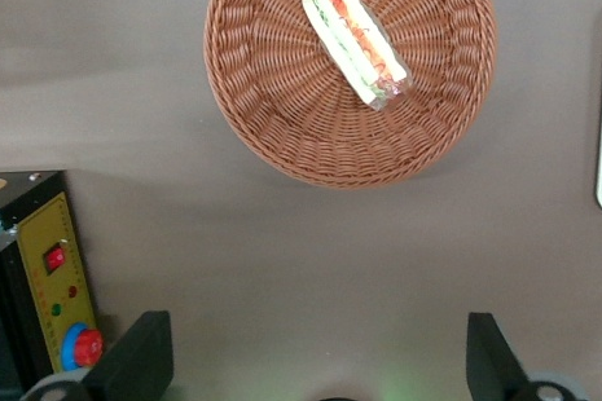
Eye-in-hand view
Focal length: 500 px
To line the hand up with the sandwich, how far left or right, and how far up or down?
The offset is 9 millimetres right and 111 millimetres up.
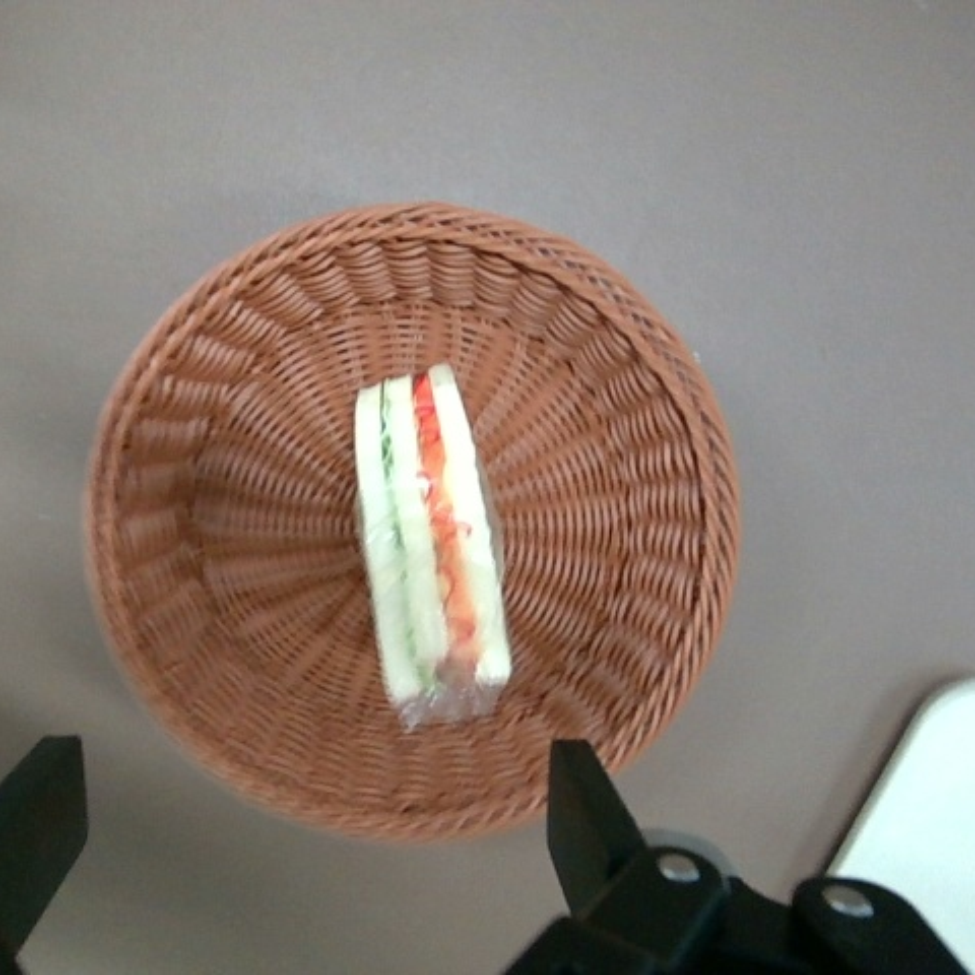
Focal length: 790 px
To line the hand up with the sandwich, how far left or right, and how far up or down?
The offset is 31 millimetres right and 8 millimetres up.
